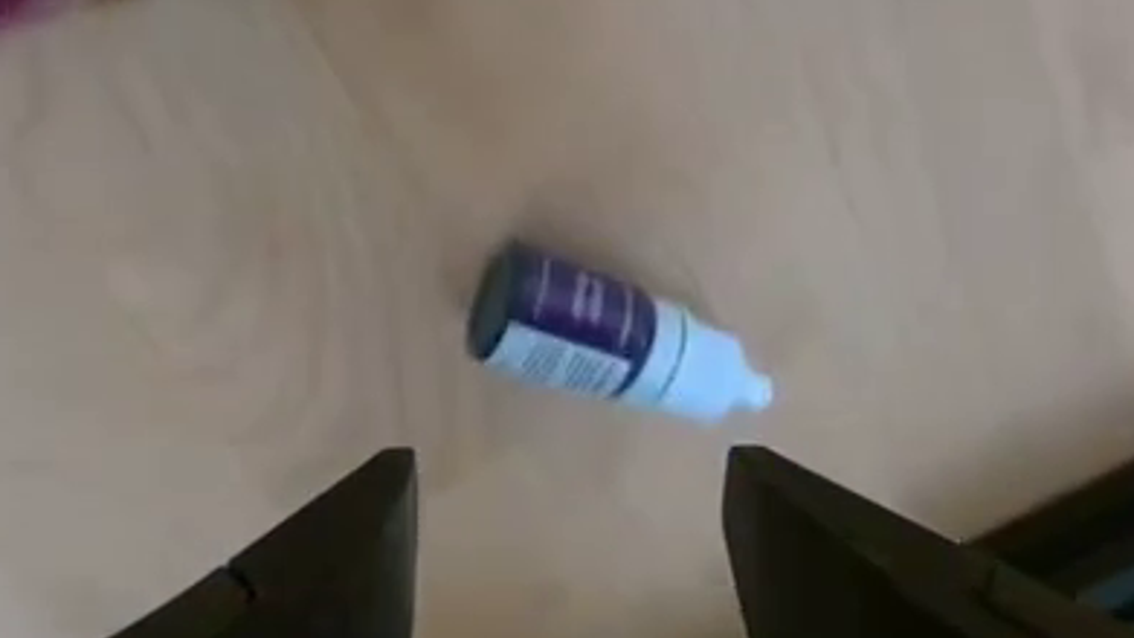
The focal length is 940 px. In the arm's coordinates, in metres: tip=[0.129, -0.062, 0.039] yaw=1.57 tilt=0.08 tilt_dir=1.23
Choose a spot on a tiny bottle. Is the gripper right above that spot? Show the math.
Tiny bottle: pixel (572, 332)
Going straight down, the gripper lands at: (527, 357)
Gap right in the image ≈ 0.007 m
Gap up in the image ≈ 0.004 m
Image right, in the arm's axes = (cos(yaw), sin(yaw)) = (cos(1.57), sin(1.57)) = (0.001, 1.000)
Image up, in the arm's axes = (-sin(yaw), cos(yaw)) = (-1.000, 0.001)
Move = gap right * image right + gap up * image up = 0.007 * (0.001, 1.000) + 0.004 * (-1.000, 0.001) = (-0.004, 0.007) m
Goal = tip + move = (0.129, -0.062) + (-0.004, 0.007) = (0.125, -0.055) m
Length of the move = sqrt((-0.004)^2 + 0.007^2) = 0.008 m
Lined up (within 0.02 m)? 0.008 < 0.02, so yes
